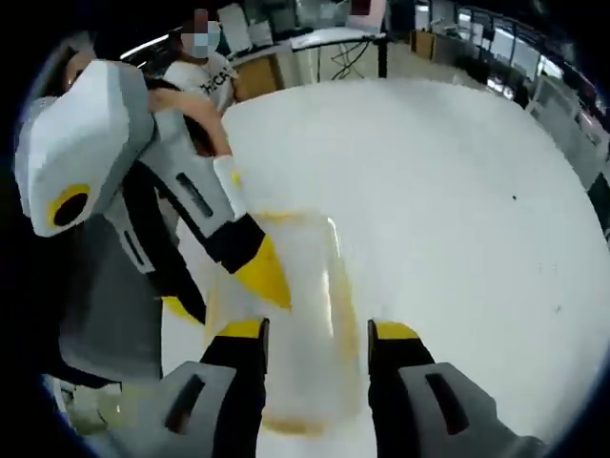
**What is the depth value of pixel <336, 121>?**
Approximately 0.356 meters.

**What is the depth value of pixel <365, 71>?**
Approximately 1.640 meters.

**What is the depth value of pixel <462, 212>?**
Approximately 0.221 meters.

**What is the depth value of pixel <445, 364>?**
Approximately 0.053 meters.

